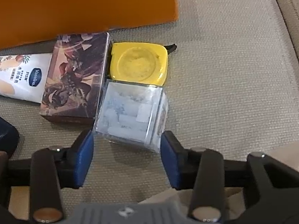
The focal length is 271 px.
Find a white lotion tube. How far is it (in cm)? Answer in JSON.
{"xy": [6, 75], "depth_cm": 26.5}
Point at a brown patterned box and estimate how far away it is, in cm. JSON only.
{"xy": [74, 78], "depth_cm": 24.3}
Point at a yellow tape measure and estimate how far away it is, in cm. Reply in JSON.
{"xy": [138, 62], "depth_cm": 24.3}
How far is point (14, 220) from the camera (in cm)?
5.2
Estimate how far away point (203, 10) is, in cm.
27.8
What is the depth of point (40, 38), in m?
0.283
